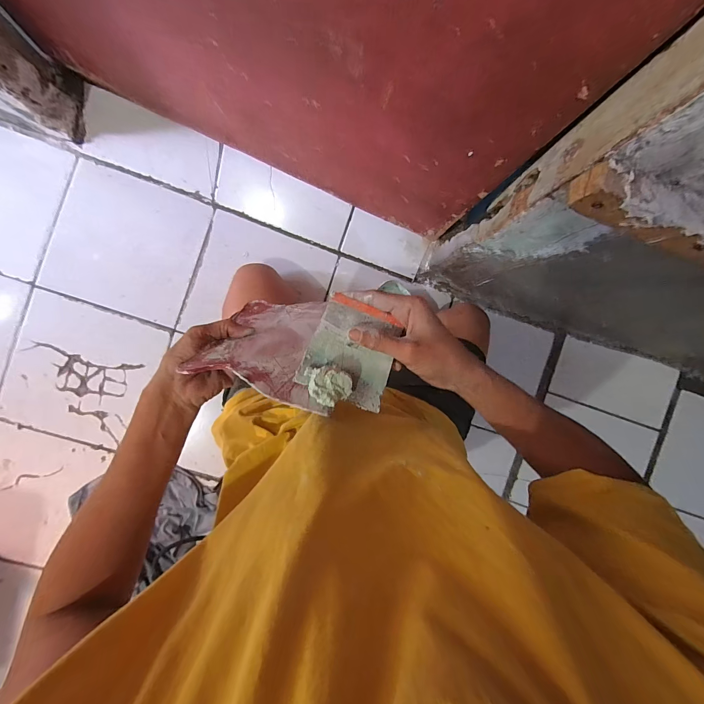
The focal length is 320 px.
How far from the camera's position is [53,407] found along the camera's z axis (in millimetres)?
711

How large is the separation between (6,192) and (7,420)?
1.630 feet

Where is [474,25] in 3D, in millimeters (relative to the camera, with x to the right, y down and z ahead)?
(106, -281, 275)

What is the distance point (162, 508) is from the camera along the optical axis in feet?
2.385

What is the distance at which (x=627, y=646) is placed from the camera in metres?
0.164

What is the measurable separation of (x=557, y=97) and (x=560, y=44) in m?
0.050

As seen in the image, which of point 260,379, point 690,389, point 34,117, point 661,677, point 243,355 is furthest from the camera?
point 690,389

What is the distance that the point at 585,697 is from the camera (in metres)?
0.140

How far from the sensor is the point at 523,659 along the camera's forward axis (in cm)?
15.3

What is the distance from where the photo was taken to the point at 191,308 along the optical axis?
73.5 cm

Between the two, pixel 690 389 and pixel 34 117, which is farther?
pixel 690 389

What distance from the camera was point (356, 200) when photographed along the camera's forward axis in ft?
2.149

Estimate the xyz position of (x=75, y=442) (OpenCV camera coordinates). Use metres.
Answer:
(-0.632, 0.208, 0.734)

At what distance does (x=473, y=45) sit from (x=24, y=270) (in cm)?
91.7

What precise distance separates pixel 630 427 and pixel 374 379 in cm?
105.4

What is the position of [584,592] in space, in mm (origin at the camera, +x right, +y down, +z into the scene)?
(139, 144, 190)

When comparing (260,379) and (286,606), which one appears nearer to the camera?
(286,606)

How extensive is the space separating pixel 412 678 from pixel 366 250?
731 millimetres

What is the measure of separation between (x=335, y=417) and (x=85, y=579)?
0.848ft

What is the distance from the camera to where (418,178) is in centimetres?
51.2

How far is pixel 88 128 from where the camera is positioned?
2.225ft

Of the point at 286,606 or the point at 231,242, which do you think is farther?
the point at 231,242

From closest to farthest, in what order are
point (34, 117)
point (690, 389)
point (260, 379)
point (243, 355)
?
point (260, 379)
point (243, 355)
point (34, 117)
point (690, 389)
